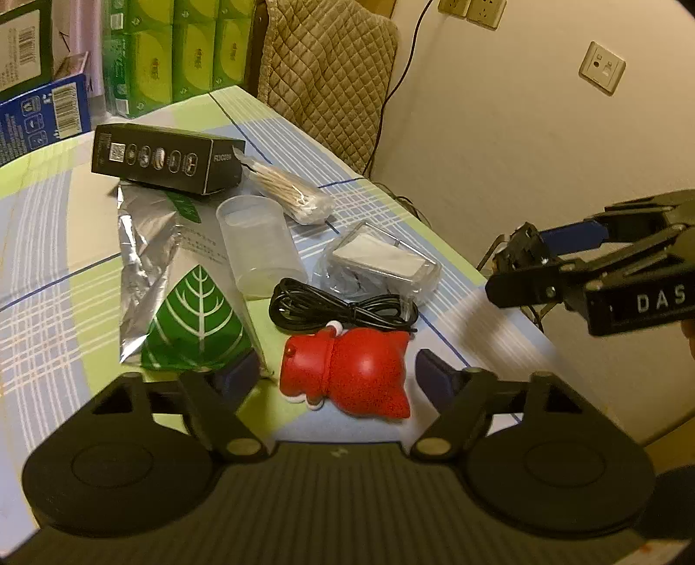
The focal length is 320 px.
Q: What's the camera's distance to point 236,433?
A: approximately 0.064 m
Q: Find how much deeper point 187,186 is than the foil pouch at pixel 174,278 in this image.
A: approximately 0.063 m
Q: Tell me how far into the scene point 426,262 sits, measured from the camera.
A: approximately 0.228 m
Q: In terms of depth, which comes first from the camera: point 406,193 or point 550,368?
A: point 550,368
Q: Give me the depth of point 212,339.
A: approximately 0.161 m
